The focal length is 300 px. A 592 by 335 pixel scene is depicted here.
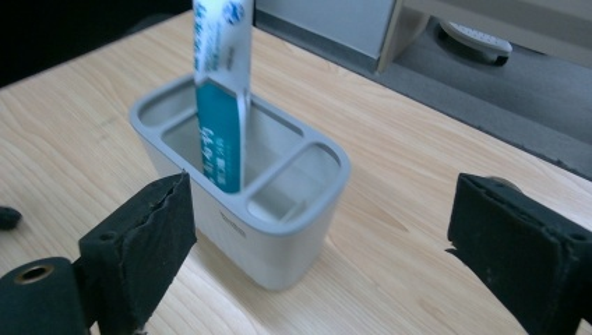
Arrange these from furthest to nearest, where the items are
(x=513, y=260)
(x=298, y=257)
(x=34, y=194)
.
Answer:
1. (x=34, y=194)
2. (x=298, y=257)
3. (x=513, y=260)

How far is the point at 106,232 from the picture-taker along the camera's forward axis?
2.39 inches

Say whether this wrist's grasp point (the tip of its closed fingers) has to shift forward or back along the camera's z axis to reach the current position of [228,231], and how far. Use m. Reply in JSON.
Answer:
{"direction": "forward", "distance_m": 0.082}

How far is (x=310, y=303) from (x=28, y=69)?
1516 mm

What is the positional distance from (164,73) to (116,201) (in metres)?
0.206

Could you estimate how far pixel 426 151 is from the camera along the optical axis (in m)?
0.349

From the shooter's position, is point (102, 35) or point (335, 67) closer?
point (335, 67)

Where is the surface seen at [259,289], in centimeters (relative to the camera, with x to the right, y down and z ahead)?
(-2.9, 9.9, 24.5)

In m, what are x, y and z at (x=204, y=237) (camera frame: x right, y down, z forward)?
(-0.081, 0.063, 0.270)

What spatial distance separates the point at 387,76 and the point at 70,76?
1305 millimetres

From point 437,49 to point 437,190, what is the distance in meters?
1.557

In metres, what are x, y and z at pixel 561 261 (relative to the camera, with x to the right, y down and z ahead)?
(0.052, 0.019, 0.059)

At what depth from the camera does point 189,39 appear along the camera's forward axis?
47.0 centimetres

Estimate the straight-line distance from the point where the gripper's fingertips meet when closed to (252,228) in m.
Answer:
0.060

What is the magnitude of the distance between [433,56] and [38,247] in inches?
67.52

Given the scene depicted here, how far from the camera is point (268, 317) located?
0.763 ft

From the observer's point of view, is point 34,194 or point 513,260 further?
point 34,194

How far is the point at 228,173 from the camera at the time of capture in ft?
0.731

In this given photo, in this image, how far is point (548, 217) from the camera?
0.221 ft

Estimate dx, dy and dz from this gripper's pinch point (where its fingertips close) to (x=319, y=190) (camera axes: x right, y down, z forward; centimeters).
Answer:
(0.8, 1.0, 10.1)

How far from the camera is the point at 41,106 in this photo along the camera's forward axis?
0.362 meters

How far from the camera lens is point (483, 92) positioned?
4.540 ft

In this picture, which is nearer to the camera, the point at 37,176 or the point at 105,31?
the point at 37,176

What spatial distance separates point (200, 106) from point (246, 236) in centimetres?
9.0

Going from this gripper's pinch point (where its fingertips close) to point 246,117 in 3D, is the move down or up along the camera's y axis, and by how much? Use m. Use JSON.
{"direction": "up", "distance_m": 0.042}

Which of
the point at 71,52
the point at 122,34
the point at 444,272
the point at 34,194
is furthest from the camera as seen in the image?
the point at 122,34

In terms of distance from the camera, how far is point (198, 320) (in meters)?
0.228
